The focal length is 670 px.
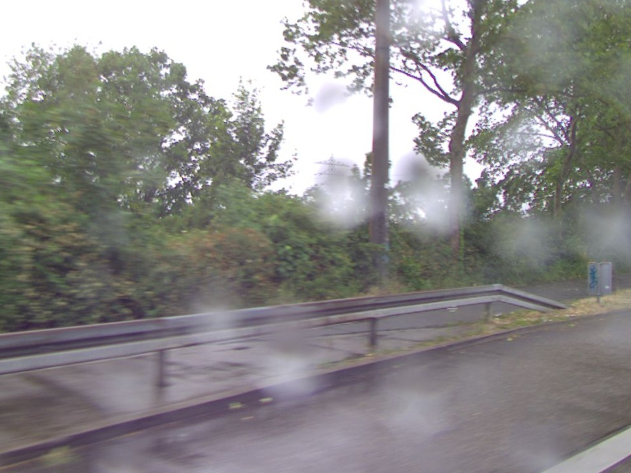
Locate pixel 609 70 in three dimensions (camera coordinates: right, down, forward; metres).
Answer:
(7.61, -4.21, 19.20)

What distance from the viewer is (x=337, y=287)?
1482 cm

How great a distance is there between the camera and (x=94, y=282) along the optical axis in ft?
31.8

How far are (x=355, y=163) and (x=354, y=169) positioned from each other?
6.7 inches

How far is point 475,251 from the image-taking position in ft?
73.0

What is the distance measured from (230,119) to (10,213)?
55.3ft

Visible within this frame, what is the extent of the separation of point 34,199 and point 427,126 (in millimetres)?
14622

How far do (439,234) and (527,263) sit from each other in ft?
16.8

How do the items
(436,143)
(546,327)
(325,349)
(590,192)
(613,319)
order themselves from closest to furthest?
1. (325,349)
2. (546,327)
3. (613,319)
4. (436,143)
5. (590,192)

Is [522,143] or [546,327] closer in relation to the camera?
[546,327]

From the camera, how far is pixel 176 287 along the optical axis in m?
10.8

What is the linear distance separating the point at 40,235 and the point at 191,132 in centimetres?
4702

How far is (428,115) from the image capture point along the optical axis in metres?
21.5

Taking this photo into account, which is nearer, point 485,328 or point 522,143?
point 485,328

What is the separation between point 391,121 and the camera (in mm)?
17314

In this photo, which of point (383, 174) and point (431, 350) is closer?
point (431, 350)

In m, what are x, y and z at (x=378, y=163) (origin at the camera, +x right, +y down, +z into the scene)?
(1.52, -1.74, 17.23)

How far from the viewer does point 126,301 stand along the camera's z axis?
407 inches

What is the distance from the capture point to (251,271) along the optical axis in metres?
13.1

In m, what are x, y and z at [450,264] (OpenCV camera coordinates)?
(3.80, 0.78, 20.34)

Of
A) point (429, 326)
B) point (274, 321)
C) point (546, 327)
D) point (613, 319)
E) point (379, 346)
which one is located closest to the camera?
point (274, 321)

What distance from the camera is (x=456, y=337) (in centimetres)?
1026

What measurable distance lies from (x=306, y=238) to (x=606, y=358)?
21.8ft
